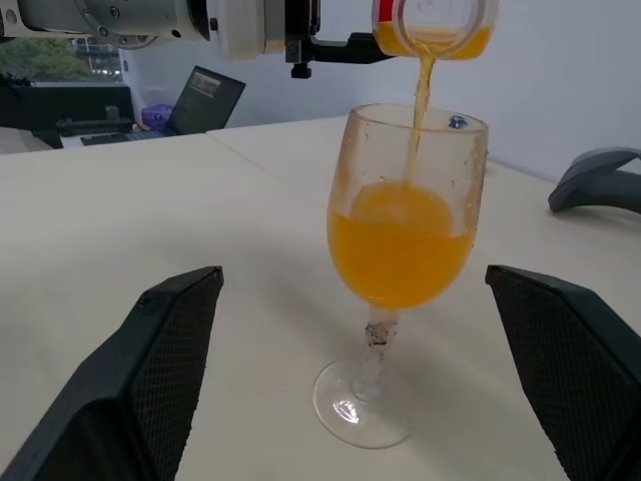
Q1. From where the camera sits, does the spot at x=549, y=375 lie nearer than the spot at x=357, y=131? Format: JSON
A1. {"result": true}

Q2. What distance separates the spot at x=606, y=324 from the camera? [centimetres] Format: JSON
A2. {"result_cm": 6.6}

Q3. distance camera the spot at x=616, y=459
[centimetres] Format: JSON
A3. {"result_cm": 6.0}

